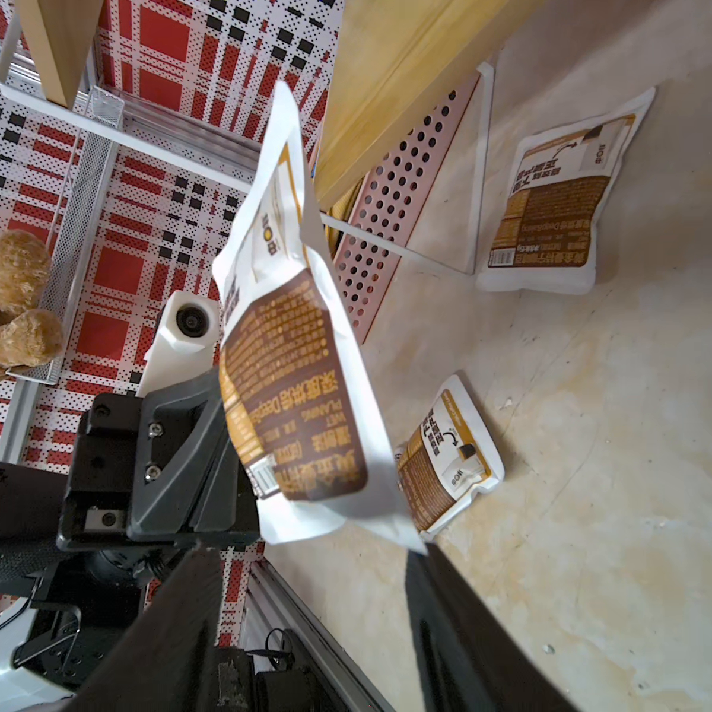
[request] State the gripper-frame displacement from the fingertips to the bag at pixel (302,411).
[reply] Left 0.2 centimetres, up 2.6 centimetres, forward 2.7 centimetres.
